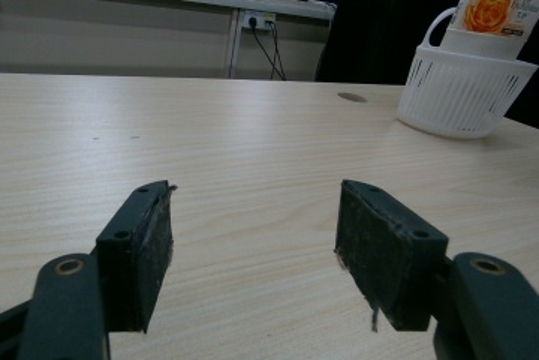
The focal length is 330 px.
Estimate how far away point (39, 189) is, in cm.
20.8
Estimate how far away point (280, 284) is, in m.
0.173
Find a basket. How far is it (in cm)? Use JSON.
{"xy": [463, 87], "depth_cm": 37.9}
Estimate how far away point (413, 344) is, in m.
0.154
